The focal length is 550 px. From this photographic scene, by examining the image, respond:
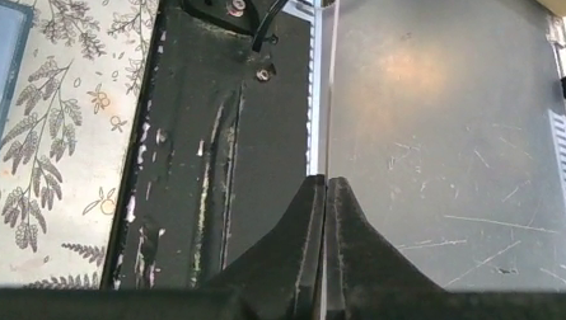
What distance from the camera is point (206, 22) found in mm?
389

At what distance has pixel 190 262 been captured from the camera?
332 millimetres

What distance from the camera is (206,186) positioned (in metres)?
0.353

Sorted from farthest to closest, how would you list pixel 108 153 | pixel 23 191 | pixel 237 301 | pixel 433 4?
pixel 433 4 → pixel 108 153 → pixel 23 191 → pixel 237 301

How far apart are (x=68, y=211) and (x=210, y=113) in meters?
0.109

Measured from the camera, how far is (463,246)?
464mm

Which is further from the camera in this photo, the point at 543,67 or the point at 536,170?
the point at 543,67

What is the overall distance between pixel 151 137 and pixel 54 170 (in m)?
0.059

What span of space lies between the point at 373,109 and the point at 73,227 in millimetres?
253

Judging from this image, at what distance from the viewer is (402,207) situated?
439 millimetres

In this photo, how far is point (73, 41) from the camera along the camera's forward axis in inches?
13.15

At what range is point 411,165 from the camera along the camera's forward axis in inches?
18.14

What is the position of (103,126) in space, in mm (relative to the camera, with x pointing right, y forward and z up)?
(-103, 329, 20)

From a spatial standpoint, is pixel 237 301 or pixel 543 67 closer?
pixel 237 301

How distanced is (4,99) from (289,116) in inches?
7.21

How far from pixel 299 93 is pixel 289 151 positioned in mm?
49

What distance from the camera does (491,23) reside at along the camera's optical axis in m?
0.614

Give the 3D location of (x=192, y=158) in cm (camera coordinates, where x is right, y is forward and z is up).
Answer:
(-5.6, 35.3, 0.2)

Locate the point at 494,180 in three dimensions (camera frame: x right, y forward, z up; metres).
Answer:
(0.206, 0.519, -0.020)

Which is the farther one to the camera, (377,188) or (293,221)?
(377,188)

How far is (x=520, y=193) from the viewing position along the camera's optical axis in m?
0.539

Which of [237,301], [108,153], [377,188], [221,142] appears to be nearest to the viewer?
[237,301]

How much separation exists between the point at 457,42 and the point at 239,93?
0.943 ft
